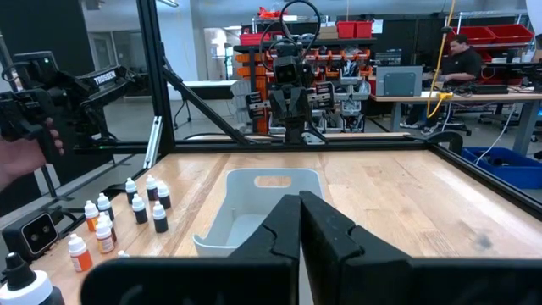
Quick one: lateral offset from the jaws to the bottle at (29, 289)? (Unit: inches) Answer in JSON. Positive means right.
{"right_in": -7.8}
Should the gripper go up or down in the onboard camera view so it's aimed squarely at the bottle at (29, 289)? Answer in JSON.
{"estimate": "down"}
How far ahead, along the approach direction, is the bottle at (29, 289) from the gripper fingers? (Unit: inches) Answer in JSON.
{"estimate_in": 2.6}
